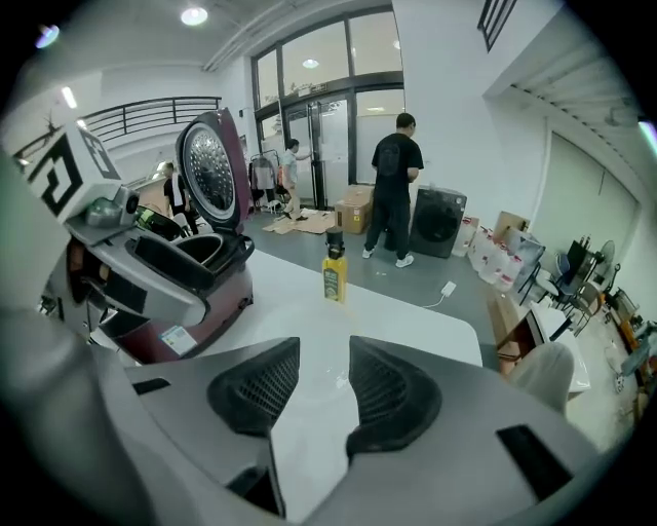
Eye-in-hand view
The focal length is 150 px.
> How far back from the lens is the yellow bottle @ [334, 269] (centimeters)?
32.0 centimeters
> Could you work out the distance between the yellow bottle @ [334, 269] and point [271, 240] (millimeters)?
2399 millimeters
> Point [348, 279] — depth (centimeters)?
161.1 centimeters
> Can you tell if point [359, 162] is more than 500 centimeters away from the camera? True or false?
False
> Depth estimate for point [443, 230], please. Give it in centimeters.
162.1 centimeters
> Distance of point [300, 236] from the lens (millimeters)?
2545 millimeters
